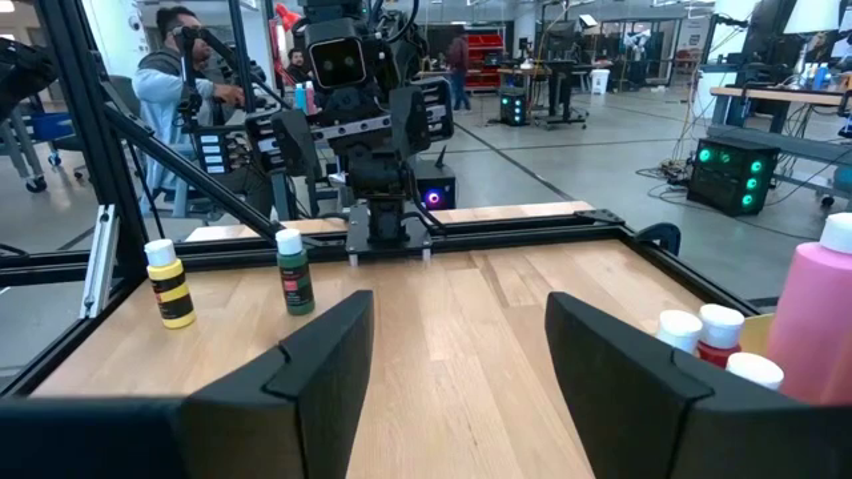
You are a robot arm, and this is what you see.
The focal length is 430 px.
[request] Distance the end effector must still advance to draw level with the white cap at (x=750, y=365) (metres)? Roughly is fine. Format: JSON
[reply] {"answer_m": 0.12}
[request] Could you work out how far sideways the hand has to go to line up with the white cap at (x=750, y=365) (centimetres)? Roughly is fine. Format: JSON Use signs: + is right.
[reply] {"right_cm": 19}
